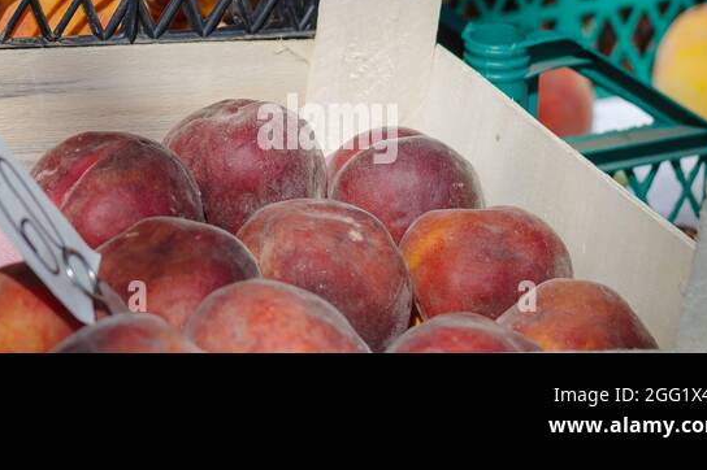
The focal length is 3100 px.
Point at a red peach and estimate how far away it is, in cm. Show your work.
Position in the image: (270, 322)
Edge pixels: (191, 313), (359, 334)
Size in pixels = √((359 - 191)² + (334 - 313)²) = 169 px
Actual size ≈ 6.3 cm
Distance from the camera = focal length · actual size / size in pixels = 3100 · 6.3 / 169 = 115.6 cm
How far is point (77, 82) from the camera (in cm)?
131.8
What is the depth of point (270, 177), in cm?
128.2
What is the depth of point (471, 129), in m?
1.331
